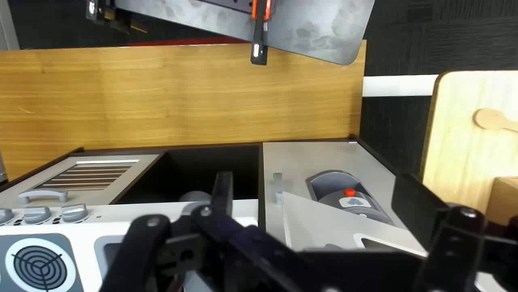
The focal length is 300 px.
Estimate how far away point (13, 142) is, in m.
0.965
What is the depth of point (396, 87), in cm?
127.8
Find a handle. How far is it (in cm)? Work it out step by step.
Position in the image: (38, 193)
Opposite edges: (18, 196), (67, 194)
Size in the image = √((67 - 18)² + (196 - 194)²) = 49 px
Physical size ≈ 9.5 cm
Depth = focal length × physical size / size in the image = 300 × 9.5 / 49 = 58.2 cm
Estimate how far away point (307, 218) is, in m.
0.321
